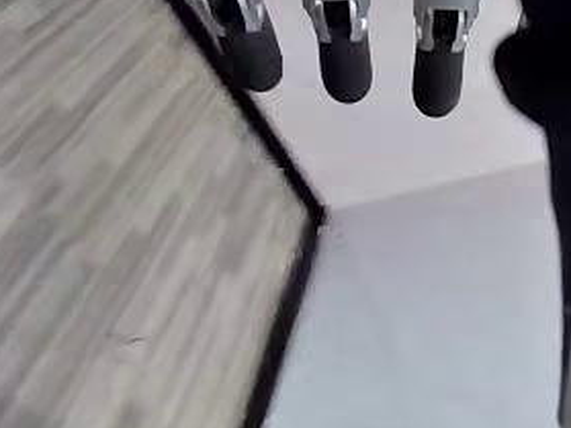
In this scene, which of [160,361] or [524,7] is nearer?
[524,7]

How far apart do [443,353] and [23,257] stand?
1.846ft

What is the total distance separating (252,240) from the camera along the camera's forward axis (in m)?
1.151

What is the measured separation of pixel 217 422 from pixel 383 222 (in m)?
0.472

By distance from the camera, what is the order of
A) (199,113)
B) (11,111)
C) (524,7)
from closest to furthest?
(524,7) → (11,111) → (199,113)

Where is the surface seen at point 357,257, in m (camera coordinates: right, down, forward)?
(0.133, 0.080, 1.158)

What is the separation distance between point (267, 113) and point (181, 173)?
0.320 meters

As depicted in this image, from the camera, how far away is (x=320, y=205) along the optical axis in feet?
4.491

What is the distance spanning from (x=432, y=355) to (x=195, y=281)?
38.2cm

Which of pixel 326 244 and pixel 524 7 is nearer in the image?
pixel 524 7

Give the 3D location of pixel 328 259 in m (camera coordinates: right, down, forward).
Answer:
(0.083, 0.085, 1.193)

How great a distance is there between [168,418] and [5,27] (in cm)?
54.1

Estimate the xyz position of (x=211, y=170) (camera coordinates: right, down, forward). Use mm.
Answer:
(-119, -75, 1105)

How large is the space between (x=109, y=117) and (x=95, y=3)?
0.176 metres

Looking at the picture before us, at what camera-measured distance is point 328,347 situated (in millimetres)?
1036

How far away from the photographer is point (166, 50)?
3.571ft

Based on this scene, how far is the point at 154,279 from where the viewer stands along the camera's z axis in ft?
3.096

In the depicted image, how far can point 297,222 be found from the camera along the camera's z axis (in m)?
1.282

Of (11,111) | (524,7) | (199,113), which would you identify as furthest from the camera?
(199,113)

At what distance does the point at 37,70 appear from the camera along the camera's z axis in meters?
0.879

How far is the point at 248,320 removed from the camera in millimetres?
1087

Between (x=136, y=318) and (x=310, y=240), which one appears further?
(x=310, y=240)

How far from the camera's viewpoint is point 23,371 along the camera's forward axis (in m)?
0.767
